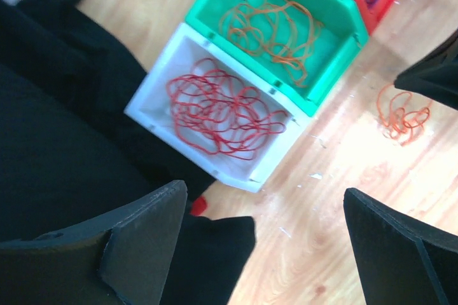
- Tell the distance of the fingers tips to the green plastic bin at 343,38. [meters] Just the number.
= 0.283
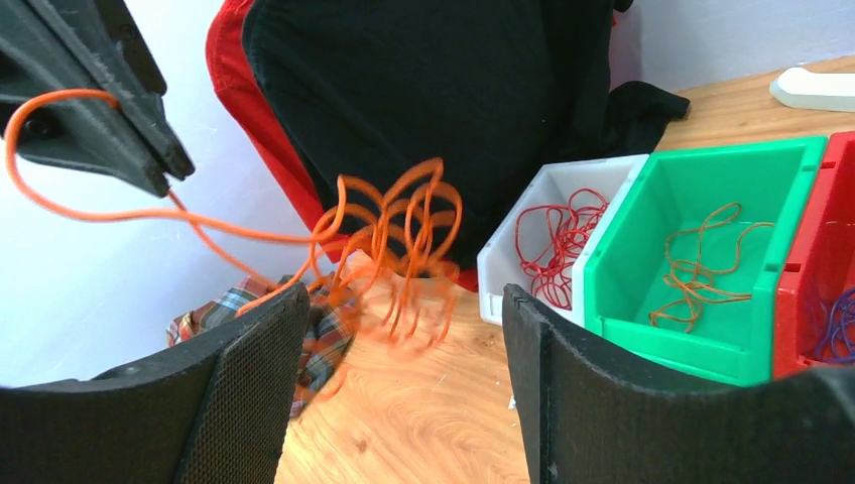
- Tell the distance of the fingers tips to the green plastic bin at 758,175. [meters] Just the number.
= 0.330
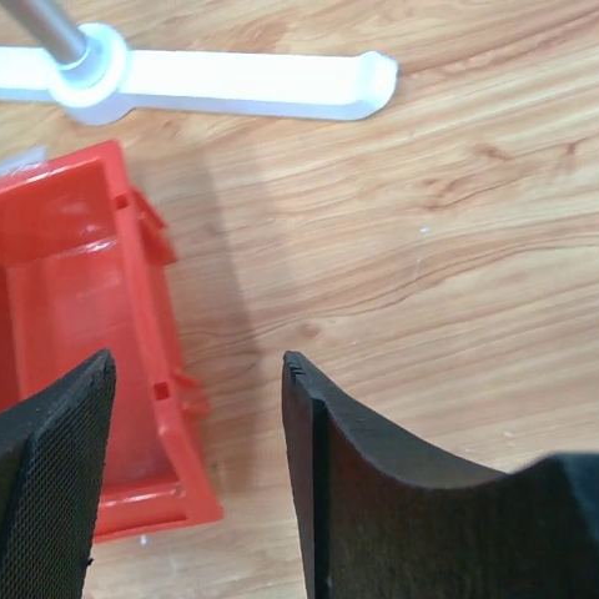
- Tell the distance of the fingers tips to the red bin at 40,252. [meters] Just the number.
= 0.211
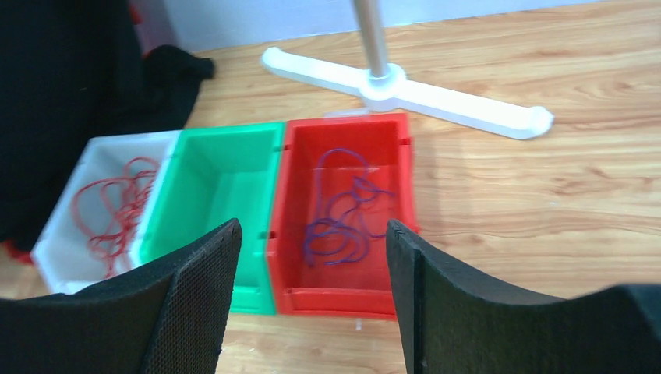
- Tell the distance of the fingers tips to the black garment at 83,91. [meters] Just the number.
= 0.423
